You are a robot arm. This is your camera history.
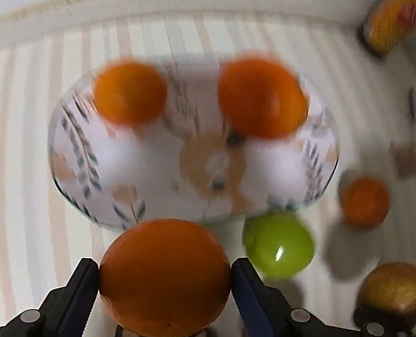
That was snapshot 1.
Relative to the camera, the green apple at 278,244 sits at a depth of 20.6 cm.
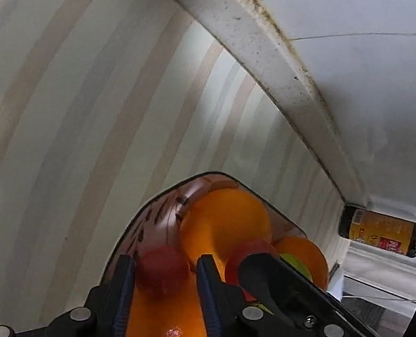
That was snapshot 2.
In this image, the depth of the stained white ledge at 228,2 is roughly 15.0 cm.
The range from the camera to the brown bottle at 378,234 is 41.9 cm.
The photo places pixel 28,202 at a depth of 9.9 cm.
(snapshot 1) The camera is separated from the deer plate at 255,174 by 25.9 cm.
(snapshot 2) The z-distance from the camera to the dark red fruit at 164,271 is 11.2 cm.
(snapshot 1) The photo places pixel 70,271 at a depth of 21.2 cm.
